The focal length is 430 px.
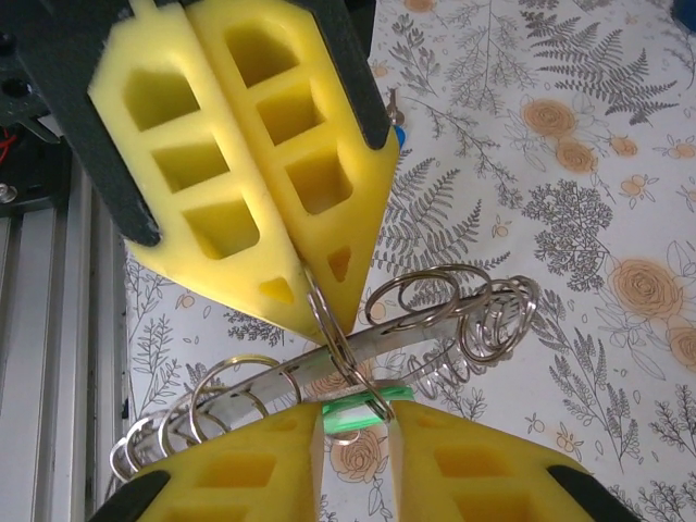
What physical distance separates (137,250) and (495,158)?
0.284 meters

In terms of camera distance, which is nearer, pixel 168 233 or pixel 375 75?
pixel 168 233

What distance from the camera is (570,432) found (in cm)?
21.9

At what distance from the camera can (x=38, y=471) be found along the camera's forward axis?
0.704 feet

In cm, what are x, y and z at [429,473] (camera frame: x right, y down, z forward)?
(1.2, 3.2, 6.3)

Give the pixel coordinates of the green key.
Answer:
(353, 408)

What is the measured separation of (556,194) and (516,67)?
0.132 metres

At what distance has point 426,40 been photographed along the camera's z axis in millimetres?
373

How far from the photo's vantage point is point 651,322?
9.70 inches

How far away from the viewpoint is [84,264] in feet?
0.897

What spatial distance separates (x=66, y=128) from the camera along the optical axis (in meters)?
0.067

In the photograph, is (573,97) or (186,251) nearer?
(186,251)

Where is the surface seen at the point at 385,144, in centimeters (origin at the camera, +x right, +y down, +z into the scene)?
(0.6, -2.1, 7.8)

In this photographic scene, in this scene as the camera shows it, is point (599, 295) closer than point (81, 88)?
No

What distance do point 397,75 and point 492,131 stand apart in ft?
0.306

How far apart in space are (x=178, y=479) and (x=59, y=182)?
0.991 ft

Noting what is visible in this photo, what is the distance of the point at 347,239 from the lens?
0.079 metres

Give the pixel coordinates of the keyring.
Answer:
(423, 323)

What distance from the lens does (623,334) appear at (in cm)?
24.3
